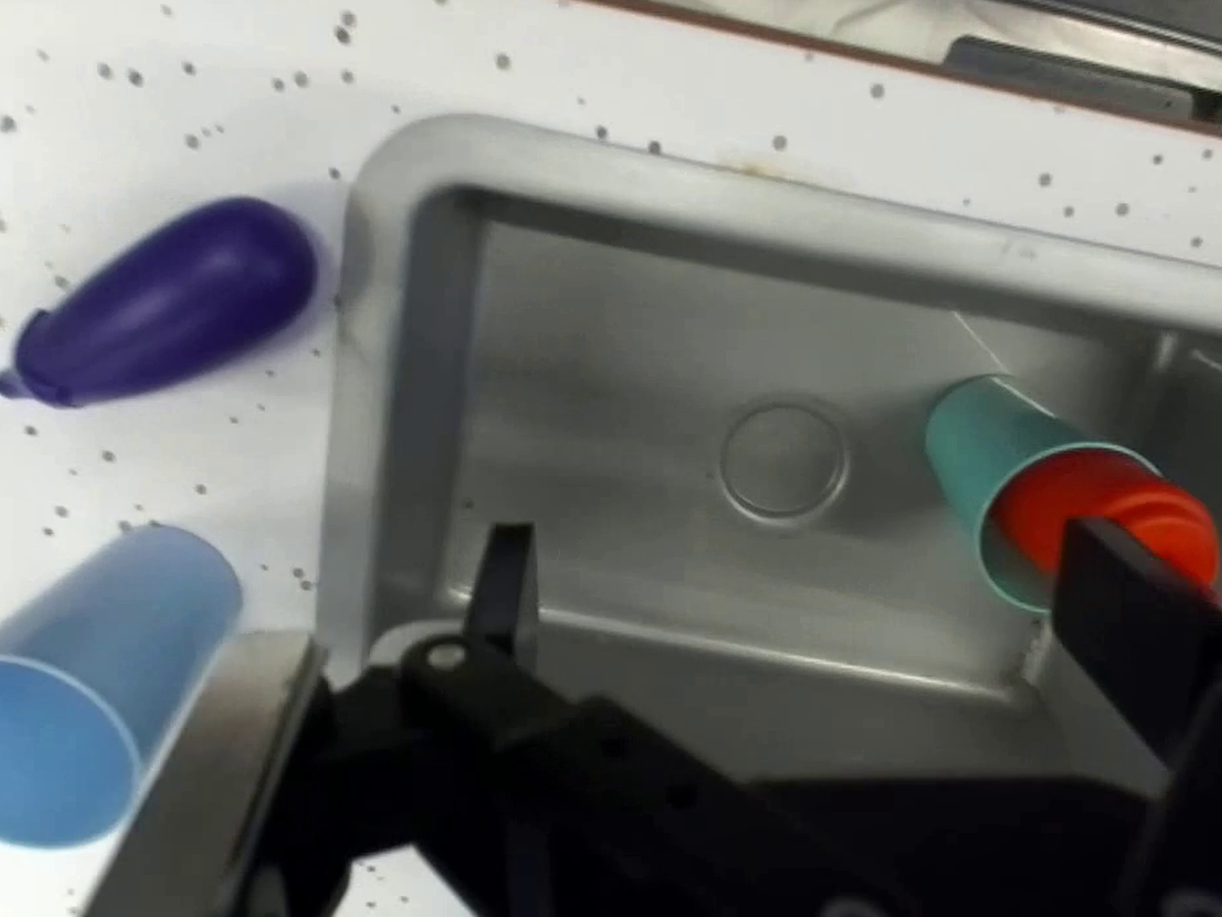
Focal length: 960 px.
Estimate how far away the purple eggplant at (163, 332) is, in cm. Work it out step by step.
Actual size ≈ 2.9 cm
Opposite edges: (119, 255), (189, 377)
Size in pixels = √((189 − 119)² + (377 − 255)²) = 141 px
Depth = focal length × actual size ÷ size in pixels = 960 × 2.9 ÷ 141 = 19.7 cm
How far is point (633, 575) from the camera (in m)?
0.317
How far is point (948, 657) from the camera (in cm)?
31.9
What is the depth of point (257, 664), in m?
0.109
